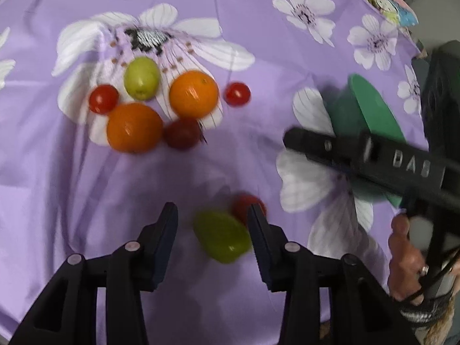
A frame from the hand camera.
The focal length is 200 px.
Q: Horizontal position check: is the red tomato located at <103, 99> right or left of the green fruit located at <220, 234> in the image? Format: JSON
A: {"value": "left"}
Q: Is the width of the green fruit located at <220, 234> small enough for fingers that open to 1 centimeter? Format: JSON
A: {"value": false}
Q: When the green fruit located at <220, 234> is moved to the red tomato located at <103, 99>, is the motion up or down in the image? Format: JSON
A: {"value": "up"}
